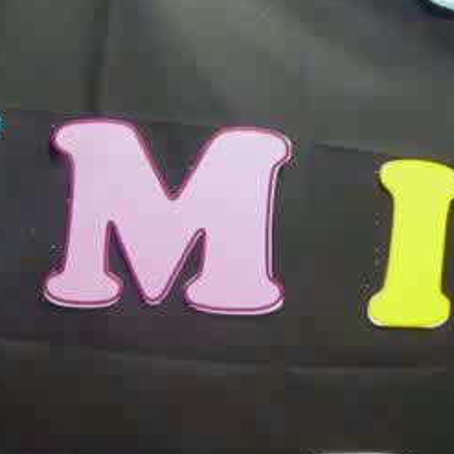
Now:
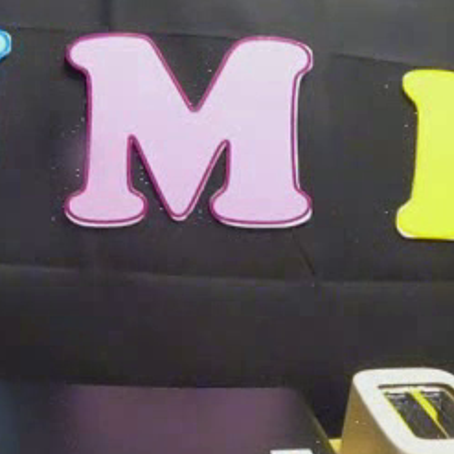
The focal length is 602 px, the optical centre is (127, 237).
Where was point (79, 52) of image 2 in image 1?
[65, 136]
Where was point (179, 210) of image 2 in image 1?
[152, 294]
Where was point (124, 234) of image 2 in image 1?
[98, 315]
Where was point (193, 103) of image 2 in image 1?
[172, 192]
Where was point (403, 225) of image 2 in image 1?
[374, 313]
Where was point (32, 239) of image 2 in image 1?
[10, 314]
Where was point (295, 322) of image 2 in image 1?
[259, 405]
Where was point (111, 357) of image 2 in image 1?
[79, 430]
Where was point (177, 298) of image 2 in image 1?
[146, 377]
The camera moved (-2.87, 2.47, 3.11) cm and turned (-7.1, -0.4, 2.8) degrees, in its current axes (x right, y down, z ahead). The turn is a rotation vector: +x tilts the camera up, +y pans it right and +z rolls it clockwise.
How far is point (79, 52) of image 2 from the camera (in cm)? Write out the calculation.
Same point in image 1: (65, 136)
Lens distortion: too large to triangulate
Depth ≈ 82.6 cm
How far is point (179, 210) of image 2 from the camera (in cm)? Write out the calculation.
Same point in image 1: (152, 294)
Lens distortion: too large to triangulate
Depth ≈ 85.4 cm
